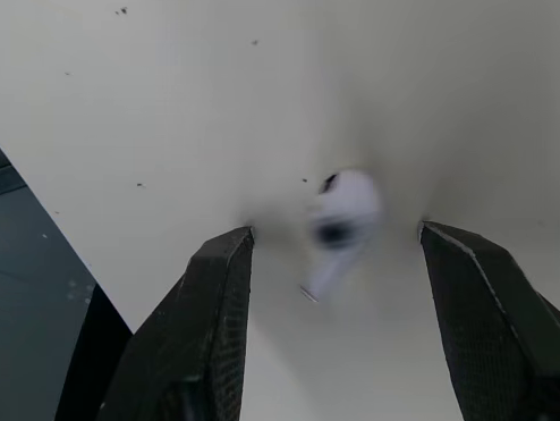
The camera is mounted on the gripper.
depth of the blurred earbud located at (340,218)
9.8 centimetres
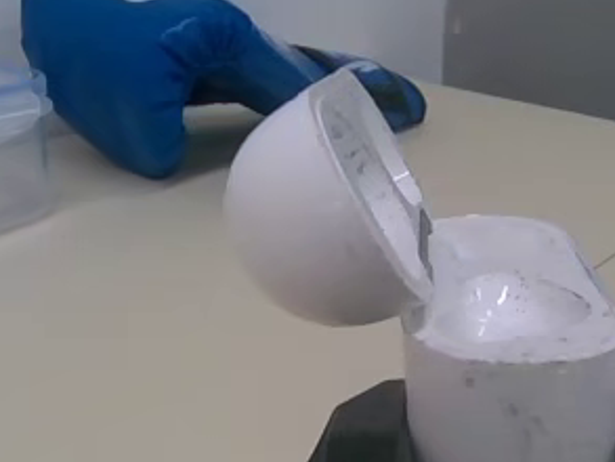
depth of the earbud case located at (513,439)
6.7 centimetres
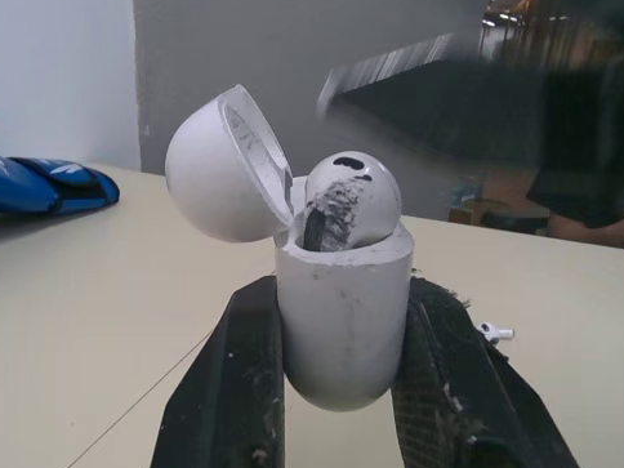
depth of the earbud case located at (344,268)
6.7 centimetres
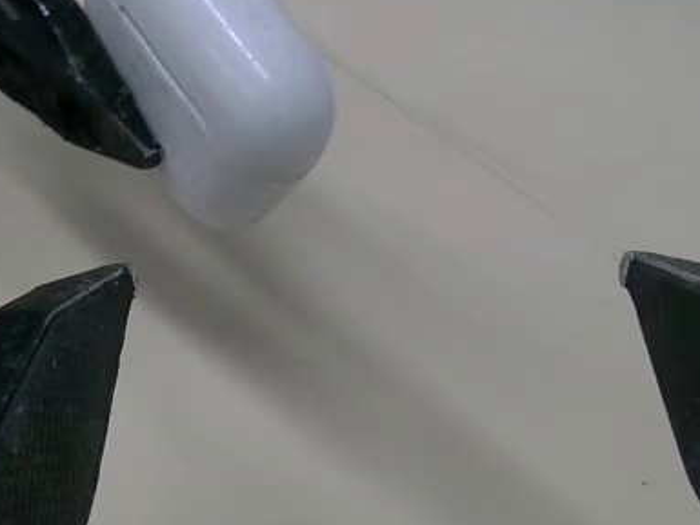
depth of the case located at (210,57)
11.4 centimetres
